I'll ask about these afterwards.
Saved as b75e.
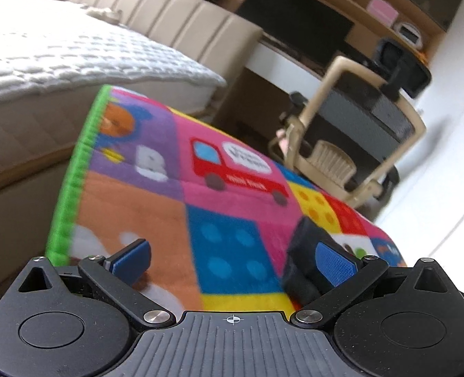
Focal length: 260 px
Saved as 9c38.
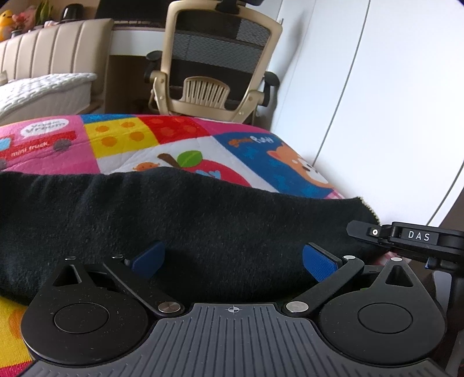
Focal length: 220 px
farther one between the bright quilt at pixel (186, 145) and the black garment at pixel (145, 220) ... bright quilt
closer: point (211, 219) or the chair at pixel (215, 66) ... point (211, 219)
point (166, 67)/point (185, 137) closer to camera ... point (185, 137)
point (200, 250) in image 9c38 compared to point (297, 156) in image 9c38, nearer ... point (200, 250) in image 9c38
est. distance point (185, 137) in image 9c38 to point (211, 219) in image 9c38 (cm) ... 19
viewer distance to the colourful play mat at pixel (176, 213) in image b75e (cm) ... 24
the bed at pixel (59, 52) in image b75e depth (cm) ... 43
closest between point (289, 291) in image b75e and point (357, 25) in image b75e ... point (289, 291) in image b75e
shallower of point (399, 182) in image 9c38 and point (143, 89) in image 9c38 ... point (399, 182) in image 9c38
